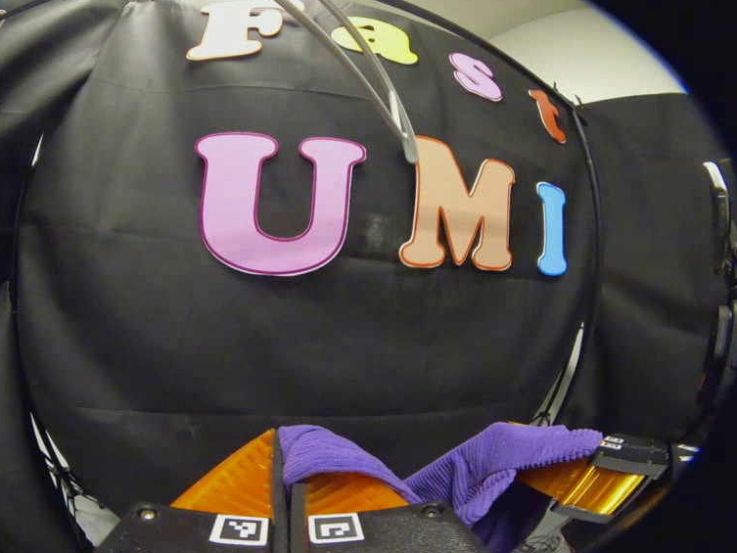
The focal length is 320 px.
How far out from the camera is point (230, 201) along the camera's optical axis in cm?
45.2

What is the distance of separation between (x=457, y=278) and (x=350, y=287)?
22.4 cm

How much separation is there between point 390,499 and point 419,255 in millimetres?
503

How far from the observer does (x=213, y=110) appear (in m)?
0.45

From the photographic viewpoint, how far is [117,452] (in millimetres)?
325

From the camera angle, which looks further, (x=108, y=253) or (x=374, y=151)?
(x=374, y=151)

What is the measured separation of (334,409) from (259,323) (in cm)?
22.7

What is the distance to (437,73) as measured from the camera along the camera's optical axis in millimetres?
642

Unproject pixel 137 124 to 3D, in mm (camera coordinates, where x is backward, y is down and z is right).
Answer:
(-384, -325, -387)

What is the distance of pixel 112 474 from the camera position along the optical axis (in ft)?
1.03

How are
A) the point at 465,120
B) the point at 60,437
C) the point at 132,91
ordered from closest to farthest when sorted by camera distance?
the point at 60,437 < the point at 132,91 < the point at 465,120

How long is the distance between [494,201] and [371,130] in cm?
30.9

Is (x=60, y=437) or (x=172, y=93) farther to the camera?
(x=172, y=93)

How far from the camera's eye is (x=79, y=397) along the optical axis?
301 mm

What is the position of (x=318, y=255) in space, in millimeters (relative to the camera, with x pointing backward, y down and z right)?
(-505, -38, -81)

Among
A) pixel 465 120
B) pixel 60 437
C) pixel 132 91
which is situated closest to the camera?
pixel 60 437

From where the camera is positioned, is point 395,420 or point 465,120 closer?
point 395,420

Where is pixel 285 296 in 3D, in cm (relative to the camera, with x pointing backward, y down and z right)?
(-48.8, 3.6, -13.3)

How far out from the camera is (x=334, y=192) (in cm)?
51.1

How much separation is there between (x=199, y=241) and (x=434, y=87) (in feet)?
2.20

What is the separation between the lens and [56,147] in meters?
0.28

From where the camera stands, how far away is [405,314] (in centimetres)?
56.9

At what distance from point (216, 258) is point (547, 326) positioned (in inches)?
29.61
